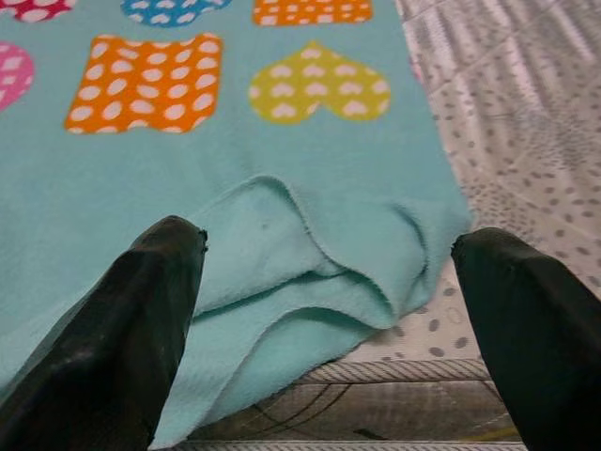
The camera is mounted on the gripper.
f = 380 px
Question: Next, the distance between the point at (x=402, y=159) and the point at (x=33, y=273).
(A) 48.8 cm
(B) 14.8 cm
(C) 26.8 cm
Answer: (C)

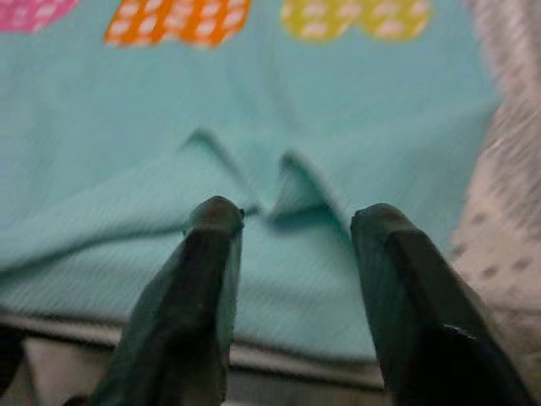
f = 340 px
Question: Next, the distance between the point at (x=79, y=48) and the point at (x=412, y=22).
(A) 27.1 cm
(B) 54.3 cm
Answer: (A)

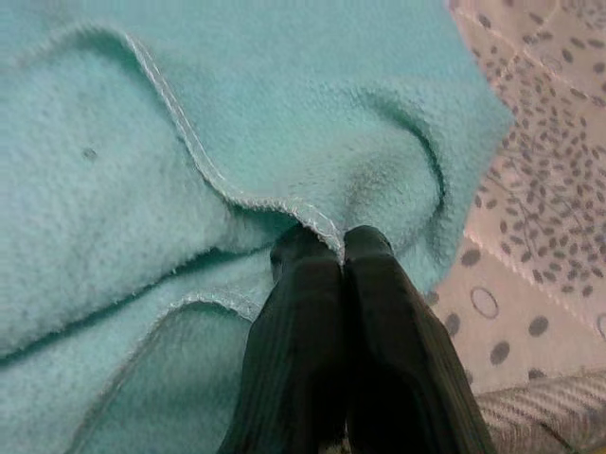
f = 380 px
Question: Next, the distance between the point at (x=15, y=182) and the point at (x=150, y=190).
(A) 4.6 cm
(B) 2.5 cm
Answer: (B)

